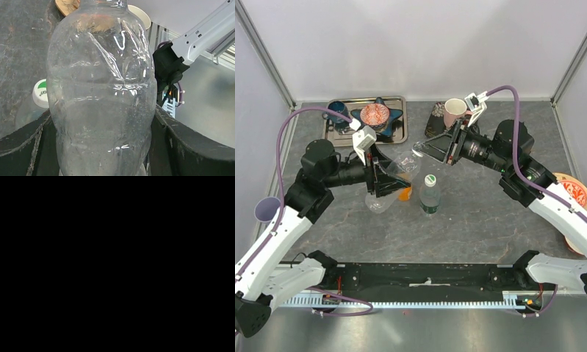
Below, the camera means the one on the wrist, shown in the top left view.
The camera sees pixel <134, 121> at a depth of 0.10 metres.
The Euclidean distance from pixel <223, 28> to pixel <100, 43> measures 0.45 metres.
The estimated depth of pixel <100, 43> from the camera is 0.09 metres.
